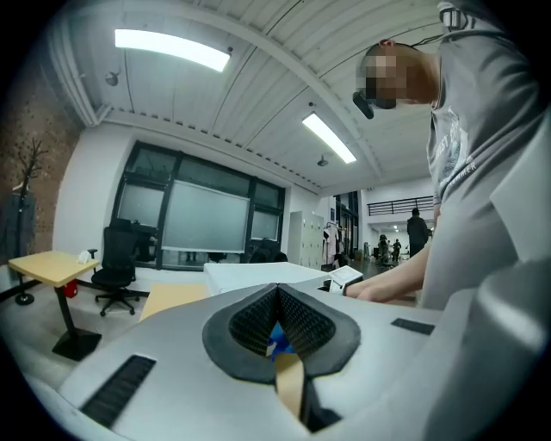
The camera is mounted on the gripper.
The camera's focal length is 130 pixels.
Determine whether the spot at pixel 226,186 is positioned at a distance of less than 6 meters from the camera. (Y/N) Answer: Y
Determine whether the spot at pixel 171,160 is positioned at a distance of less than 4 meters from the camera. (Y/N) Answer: Y
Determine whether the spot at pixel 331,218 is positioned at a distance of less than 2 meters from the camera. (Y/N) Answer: N
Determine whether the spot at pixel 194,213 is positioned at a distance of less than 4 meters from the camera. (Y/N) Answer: Y
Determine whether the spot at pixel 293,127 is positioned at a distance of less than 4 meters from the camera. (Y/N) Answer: Y
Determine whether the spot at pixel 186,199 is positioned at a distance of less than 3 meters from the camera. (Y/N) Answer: Y
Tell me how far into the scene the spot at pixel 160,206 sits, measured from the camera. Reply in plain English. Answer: About 1.88 meters from the camera.
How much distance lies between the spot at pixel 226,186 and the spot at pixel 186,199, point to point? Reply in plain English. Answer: roughly 0.93 meters
